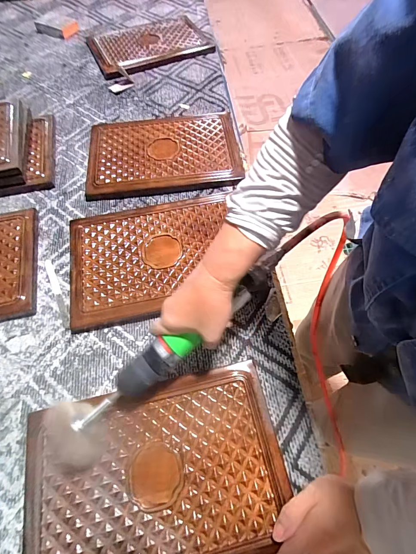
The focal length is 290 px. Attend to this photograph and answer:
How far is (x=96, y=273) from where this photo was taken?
476mm

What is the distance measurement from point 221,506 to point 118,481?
12.6cm

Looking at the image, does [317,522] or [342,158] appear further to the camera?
[317,522]

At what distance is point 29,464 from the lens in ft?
1.204

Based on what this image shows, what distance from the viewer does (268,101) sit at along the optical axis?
2.186m

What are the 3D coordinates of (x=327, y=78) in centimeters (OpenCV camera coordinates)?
(9.9, -16.5, 23.9)

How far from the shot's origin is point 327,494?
13.00 inches

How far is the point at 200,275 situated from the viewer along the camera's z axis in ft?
1.039

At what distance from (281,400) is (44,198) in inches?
22.53

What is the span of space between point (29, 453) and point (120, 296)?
0.767ft

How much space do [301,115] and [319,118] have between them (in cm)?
2.1

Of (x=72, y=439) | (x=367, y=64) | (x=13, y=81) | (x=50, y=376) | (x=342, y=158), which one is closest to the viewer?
(x=367, y=64)

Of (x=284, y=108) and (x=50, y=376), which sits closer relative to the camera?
(x=50, y=376)

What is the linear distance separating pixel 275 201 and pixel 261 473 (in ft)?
1.052

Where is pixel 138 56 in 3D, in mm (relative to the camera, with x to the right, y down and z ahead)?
(-194, -617, 806)

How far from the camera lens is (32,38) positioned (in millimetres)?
876

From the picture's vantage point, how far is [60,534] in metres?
0.327

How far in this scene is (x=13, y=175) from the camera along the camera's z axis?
552mm

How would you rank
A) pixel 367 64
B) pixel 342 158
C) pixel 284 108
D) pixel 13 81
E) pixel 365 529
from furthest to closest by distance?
pixel 284 108 → pixel 13 81 → pixel 365 529 → pixel 342 158 → pixel 367 64

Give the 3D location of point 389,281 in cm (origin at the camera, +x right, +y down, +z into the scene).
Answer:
(14.6, 0.4, 23.2)

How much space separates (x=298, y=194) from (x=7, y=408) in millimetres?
468

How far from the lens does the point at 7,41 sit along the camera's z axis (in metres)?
0.868

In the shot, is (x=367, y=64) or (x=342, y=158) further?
(x=342, y=158)
